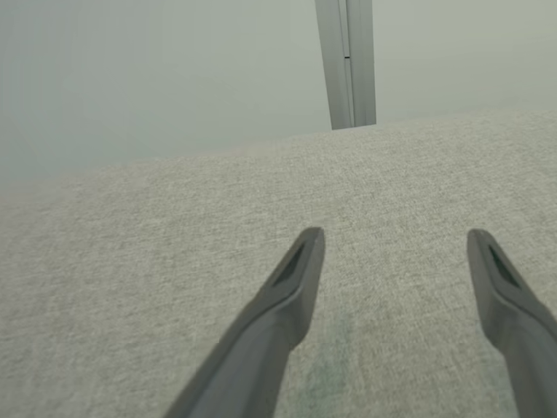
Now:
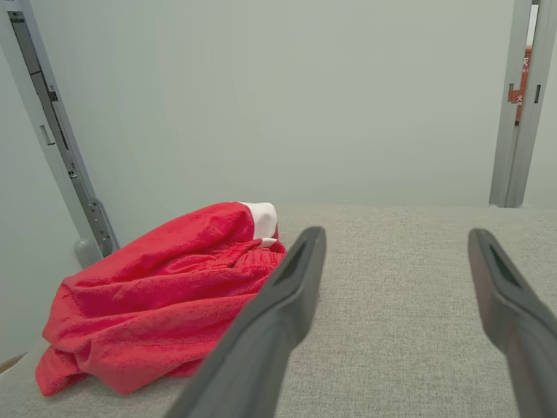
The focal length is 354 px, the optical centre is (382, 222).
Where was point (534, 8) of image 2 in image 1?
out of view
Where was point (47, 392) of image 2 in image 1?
out of view
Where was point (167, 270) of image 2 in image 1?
out of view
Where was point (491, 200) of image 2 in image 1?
[334, 128]
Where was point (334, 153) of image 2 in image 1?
[64, 93]
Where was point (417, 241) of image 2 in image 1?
[78, 238]
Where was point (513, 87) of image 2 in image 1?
out of view
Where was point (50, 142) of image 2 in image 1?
out of view
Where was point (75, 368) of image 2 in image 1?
out of view
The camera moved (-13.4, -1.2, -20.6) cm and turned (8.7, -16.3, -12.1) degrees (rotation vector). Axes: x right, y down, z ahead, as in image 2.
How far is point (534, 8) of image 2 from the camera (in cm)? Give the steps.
Match in image 1: out of view, so can't triangulate
Depth by eye: about 63.0 cm
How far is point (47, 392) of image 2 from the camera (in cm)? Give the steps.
Match in image 1: out of view, so can't triangulate
Depth by eye: about 23.1 cm
